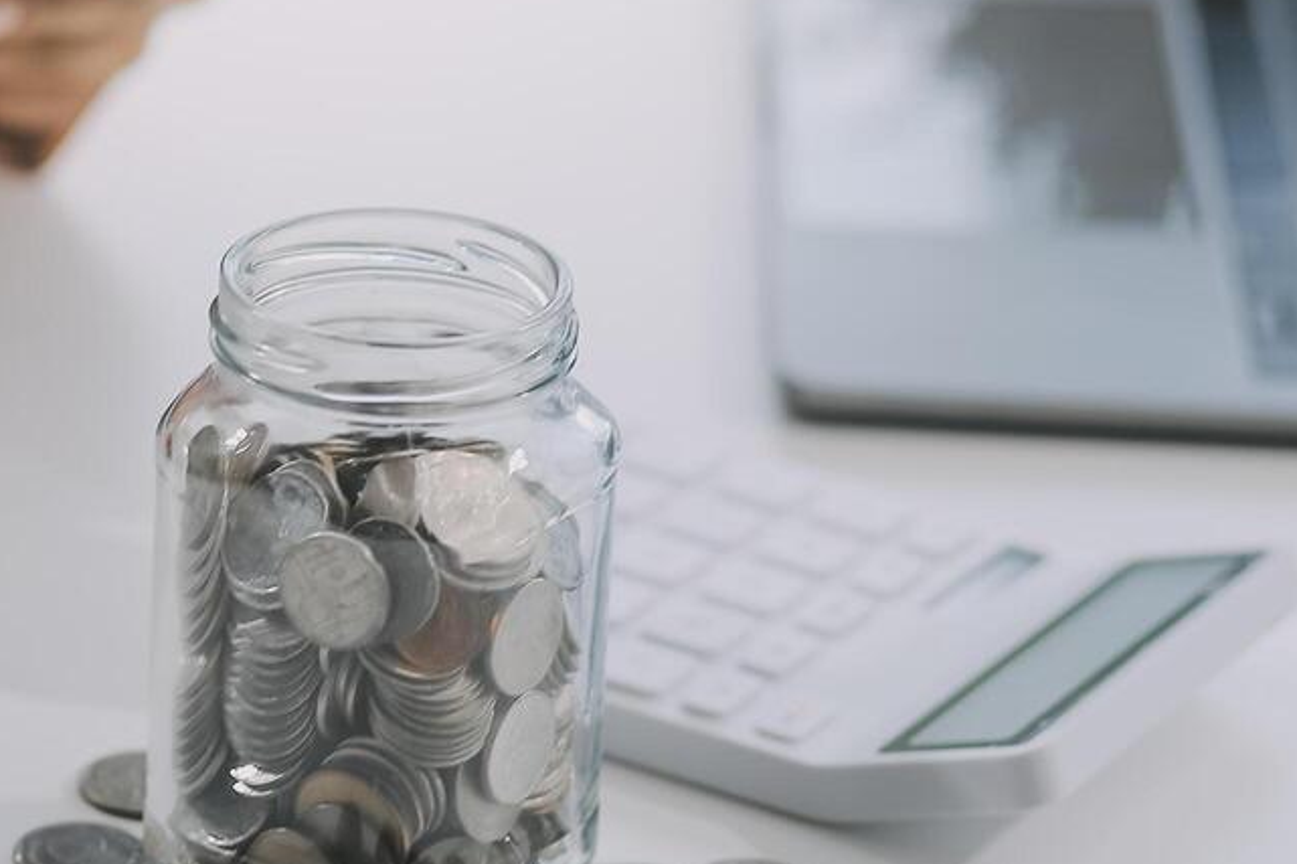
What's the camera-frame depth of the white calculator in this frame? 0.870 m
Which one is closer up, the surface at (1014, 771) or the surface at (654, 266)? the surface at (1014, 771)
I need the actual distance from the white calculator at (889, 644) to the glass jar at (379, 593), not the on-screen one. 0.137 m
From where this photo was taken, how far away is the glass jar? 0.774 m
